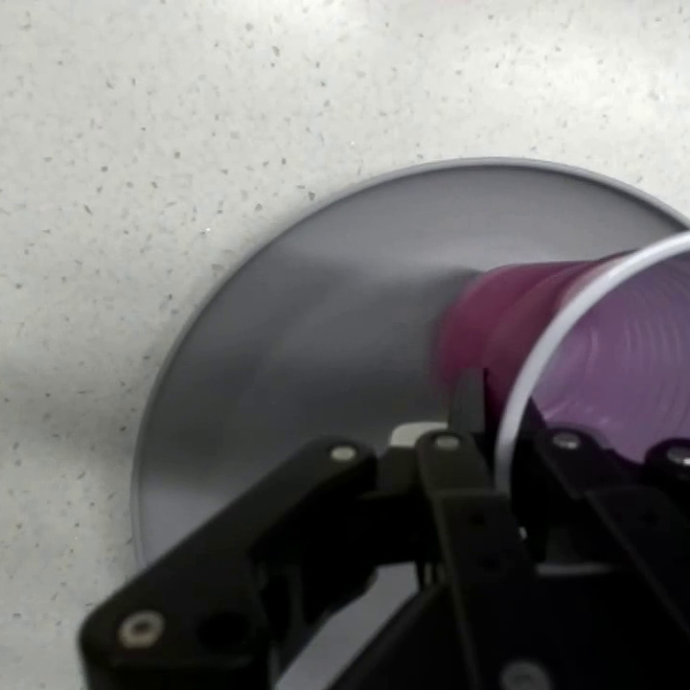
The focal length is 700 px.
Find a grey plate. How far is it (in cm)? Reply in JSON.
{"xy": [296, 360], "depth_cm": 26.8}
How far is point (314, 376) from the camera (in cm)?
27.0
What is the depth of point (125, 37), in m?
0.24
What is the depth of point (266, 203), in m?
0.26
